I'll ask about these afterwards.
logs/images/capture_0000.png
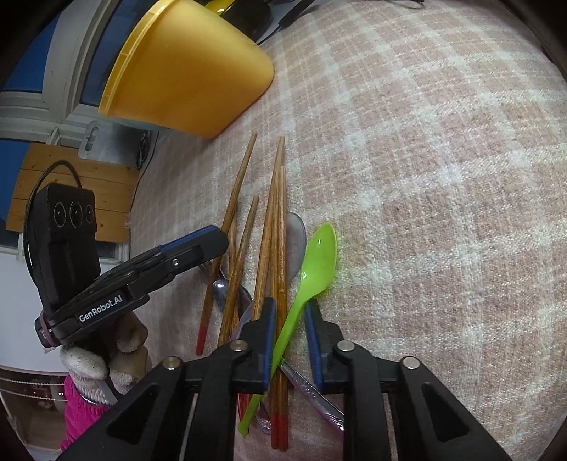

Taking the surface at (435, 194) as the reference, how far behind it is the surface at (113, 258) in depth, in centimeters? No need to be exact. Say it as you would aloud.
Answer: Forty-two centimetres
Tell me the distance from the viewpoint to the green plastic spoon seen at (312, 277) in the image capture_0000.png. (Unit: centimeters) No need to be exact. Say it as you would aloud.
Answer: Twelve centimetres
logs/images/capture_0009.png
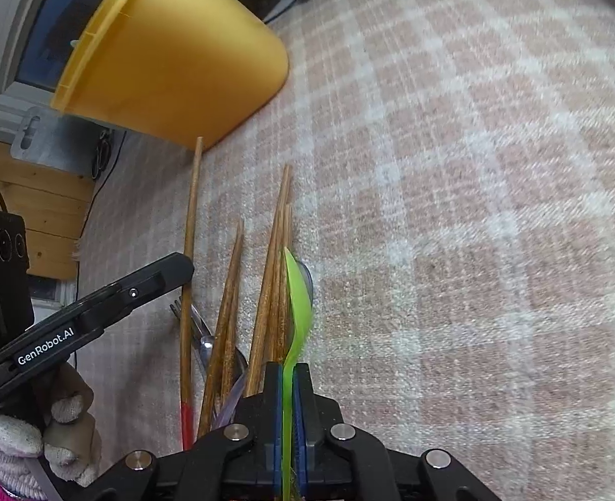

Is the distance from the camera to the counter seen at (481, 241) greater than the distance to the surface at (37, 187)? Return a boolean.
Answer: False
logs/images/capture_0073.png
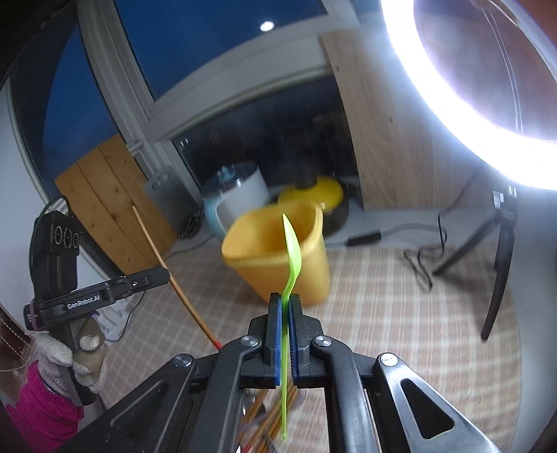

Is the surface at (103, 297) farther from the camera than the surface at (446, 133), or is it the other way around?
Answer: The surface at (446, 133)
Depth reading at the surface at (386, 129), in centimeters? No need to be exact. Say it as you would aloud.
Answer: Thirty-five centimetres
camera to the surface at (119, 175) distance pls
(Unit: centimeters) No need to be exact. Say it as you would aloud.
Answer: Fifty-one centimetres
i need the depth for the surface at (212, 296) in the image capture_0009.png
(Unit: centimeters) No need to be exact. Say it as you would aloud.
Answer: Twenty-one centimetres
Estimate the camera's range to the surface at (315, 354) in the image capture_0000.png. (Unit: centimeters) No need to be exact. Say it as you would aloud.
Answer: Eight centimetres
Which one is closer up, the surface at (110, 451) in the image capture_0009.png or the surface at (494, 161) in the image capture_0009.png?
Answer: The surface at (494, 161) in the image capture_0009.png
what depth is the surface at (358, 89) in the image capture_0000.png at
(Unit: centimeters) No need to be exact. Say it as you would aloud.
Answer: Twelve centimetres
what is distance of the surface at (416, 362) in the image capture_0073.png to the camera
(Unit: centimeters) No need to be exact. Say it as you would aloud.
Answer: Twenty-one centimetres
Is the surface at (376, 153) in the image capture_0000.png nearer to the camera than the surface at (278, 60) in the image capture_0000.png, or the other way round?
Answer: The surface at (376, 153) in the image capture_0000.png
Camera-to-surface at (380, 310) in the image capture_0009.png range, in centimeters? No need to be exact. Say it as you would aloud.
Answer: Thirteen centimetres
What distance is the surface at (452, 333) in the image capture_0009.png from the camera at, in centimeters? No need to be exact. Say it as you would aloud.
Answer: Eleven centimetres
